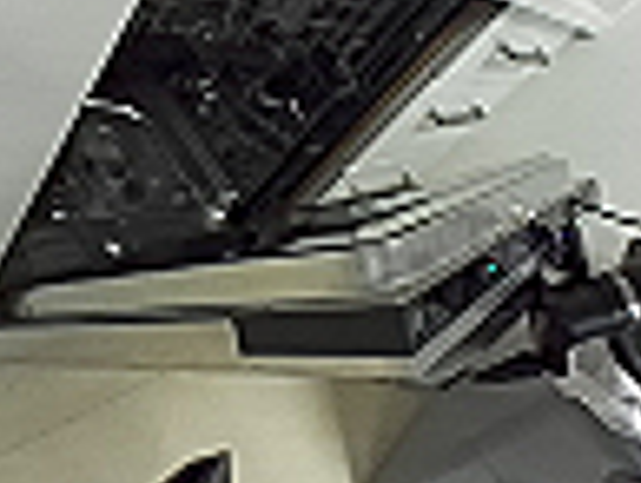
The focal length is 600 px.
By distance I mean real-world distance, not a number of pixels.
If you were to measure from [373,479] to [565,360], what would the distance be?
32.47 inches

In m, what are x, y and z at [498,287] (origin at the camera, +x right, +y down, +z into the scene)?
(0.149, 0.038, 0.503)

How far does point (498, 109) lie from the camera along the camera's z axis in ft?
4.759

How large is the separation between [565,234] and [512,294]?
0.375 feet

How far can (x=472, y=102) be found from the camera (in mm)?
1290

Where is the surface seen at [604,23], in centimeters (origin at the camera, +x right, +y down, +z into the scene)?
(57.4, -44.2, 120.4)

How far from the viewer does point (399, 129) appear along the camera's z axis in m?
1.140

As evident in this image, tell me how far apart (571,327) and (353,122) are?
593 mm

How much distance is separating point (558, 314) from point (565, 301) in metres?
0.015

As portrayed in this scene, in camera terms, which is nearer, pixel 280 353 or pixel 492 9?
pixel 280 353

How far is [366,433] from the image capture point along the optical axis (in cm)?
141.6

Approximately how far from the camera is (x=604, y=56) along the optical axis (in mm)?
1246

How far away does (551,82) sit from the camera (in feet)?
4.391

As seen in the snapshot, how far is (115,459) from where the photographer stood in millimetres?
1016

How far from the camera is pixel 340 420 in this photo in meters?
1.388

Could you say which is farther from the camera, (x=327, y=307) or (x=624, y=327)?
(x=624, y=327)

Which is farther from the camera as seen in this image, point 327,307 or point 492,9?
point 492,9

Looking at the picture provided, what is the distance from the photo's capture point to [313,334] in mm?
408

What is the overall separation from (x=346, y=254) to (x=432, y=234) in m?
0.067

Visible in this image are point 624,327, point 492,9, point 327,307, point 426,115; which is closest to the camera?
point 327,307

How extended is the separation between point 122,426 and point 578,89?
1136 millimetres

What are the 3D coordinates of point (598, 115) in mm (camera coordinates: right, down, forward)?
(593, -269, 1279)

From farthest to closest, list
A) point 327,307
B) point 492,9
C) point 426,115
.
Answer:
1. point 426,115
2. point 492,9
3. point 327,307
